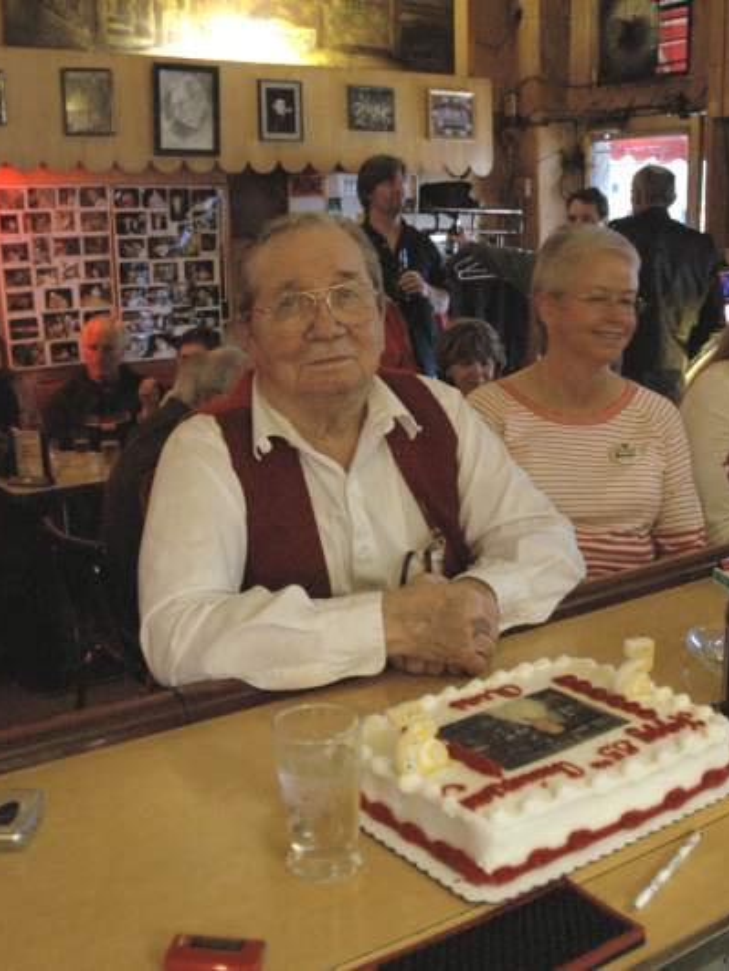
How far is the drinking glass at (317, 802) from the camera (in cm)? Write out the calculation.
Edge pixels: (317, 702), (318, 880)
Real span ≈ 18.0 cm
Apparent span = √((318 − 317)² + (880 − 702)²) = 178 px
Focal length ≈ 1110 px
Depth = focal length × real span / apparent span = 1110 × 18.0 / 178 = 112.2 cm
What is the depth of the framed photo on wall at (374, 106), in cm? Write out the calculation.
Edge pixels: (346, 108), (396, 108)
Real span ≈ 29.0 cm
Apparent span = 396 − 346 = 50 px
Depth = focal length × real span / apparent span = 1110 × 29.0 / 50 = 643.8 cm
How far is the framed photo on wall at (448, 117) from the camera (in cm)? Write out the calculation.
Edge pixels: (451, 89), (451, 139)
Real span ≈ 30.8 cm
Apparent span = 139 − 89 = 50 px
Depth = focal length × real span / apparent span = 1110 × 30.8 / 50 = 683.8 cm
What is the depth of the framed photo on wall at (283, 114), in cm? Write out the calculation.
Edge pixels: (280, 80), (280, 141)
Real span ≈ 33.9 cm
Apparent span = 141 − 80 = 61 px
Depth = focal length × real span / apparent span = 1110 × 33.9 / 61 = 616.9 cm
